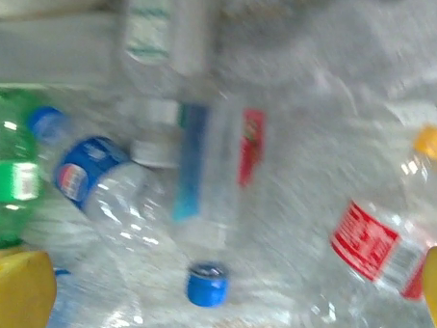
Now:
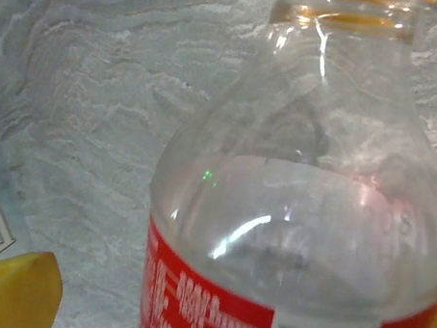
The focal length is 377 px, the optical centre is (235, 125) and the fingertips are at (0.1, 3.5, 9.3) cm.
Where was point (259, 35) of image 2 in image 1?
[394, 161]
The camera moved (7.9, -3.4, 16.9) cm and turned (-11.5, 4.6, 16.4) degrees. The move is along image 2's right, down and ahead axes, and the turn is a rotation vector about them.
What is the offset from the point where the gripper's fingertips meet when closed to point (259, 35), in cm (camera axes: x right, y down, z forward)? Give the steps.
Match in image 1: (394, 161)
Lens distortion: small
Corrected for the turn = (394, 161) rotated by (11.5, -4.6, -16.4) degrees = (354, 45)
Disparity in x = 354 - 259 = 95 px
Pixels from centre = 354 - 235 = 119 px
Depth = (focal length · move right - pixels from centre · move ahead) / disparity = (377 · 7.9 - 119 · 16.9) / 95 = (2978.3 - 2011.1) / 95 = 967.2 / 95 = 10.2 cm
Right of the camera = (x - centre x) · depth / focal length = (259 - 235) · 10.2 / 377 = 0.6 cm
Down from the camera = (y - centre y) · depth / focal length = (35 - 125) · 10.2 / 377 = -2.4 cm
Offset = (right, down, depth) - fingertips = (0.6, -2.4, 10.2) - (0.1, 3.5, 9.3) = (0.5, -5.9, 0.9) cm
Between the fingers? no
